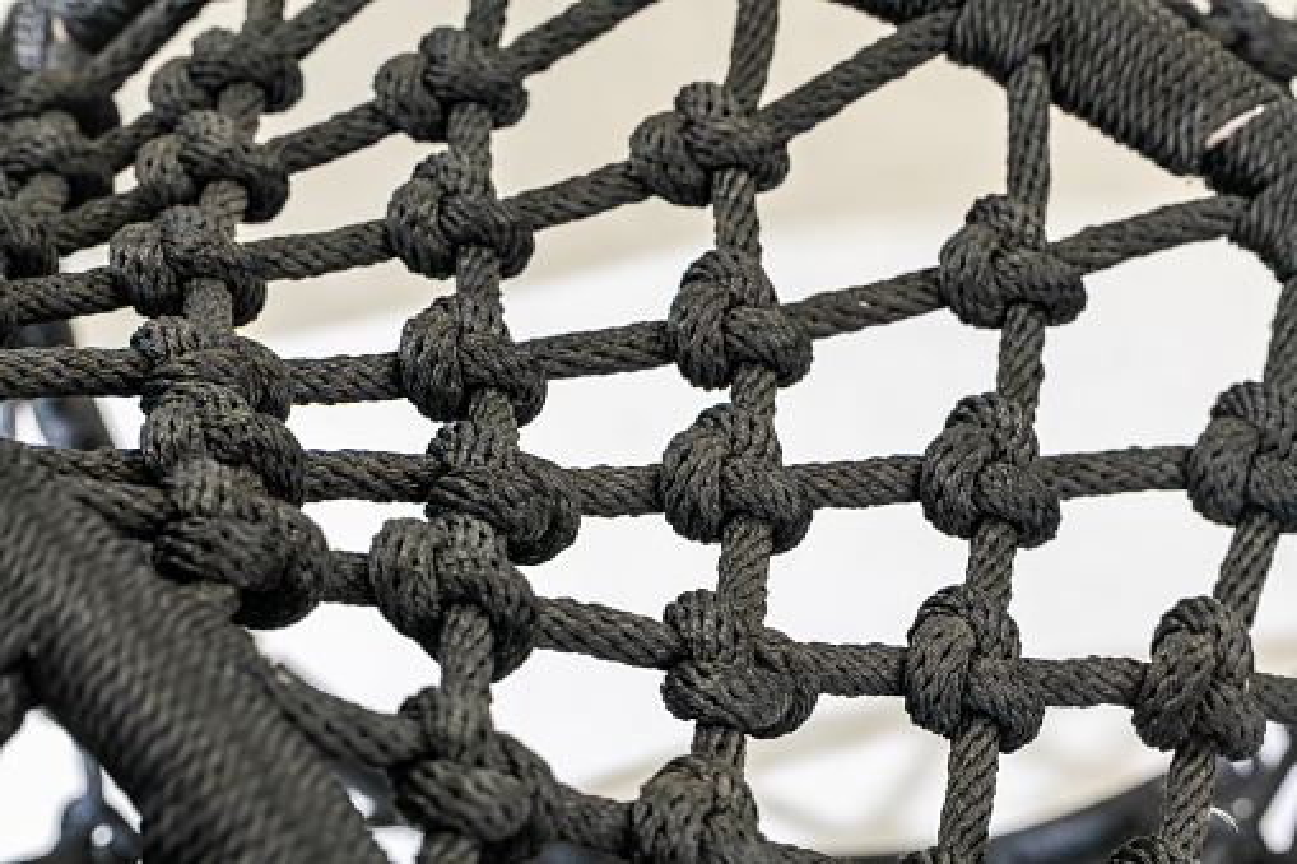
**Question:** I want the one farther from the camera, the rope knot at [243, 544] or the horizontal rope line at [620, 488].
**Answer:** the horizontal rope line

**Question:** Depth estimate for the point at [747, 70], please.
**Answer:** 62.8cm

**Question:** What distance is the point at [870, 488] from the camera at?
**Answer:** 57.6cm

**Question:** In the actual world, the rope knot at [243, 544] is how far from the horizontal rope line at [620, 488]?
**Answer:** 10.1cm

**Question:** what's the real distance the point at [870, 488] to the point at [1288, 370]
**Answer:** 10.8cm

**Question:** depth from camera for the point at [1288, 370]
**Answer:** 61.6cm

**Question:** Estimate the camera's range to the point at [724, 439].
**Answer:** 57.3cm

**Question:** Give the 3D distance separating the point at [747, 70] and the point at [724, 439].
**Answer:** 10.1cm

